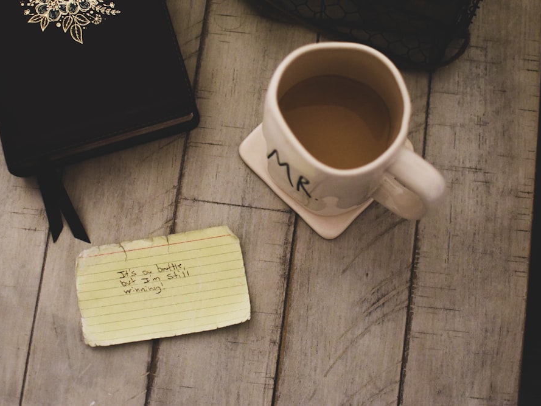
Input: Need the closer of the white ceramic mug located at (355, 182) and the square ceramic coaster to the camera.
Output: white ceramic mug
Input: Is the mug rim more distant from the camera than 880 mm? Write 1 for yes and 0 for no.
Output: 0
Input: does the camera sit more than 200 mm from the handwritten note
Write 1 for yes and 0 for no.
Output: 1
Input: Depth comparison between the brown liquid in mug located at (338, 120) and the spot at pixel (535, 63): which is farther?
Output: spot at pixel (535, 63)
